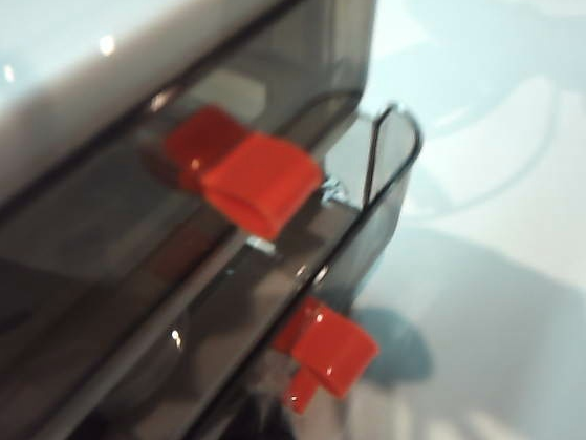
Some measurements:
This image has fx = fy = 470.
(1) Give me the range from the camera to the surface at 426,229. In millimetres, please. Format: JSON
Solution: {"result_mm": 234}
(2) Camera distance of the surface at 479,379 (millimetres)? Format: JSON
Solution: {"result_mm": 188}
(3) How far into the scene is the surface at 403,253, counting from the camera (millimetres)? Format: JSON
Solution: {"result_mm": 226}
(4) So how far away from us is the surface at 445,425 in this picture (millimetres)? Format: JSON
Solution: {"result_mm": 178}
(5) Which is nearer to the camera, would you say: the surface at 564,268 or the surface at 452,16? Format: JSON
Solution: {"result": "surface at 564,268"}
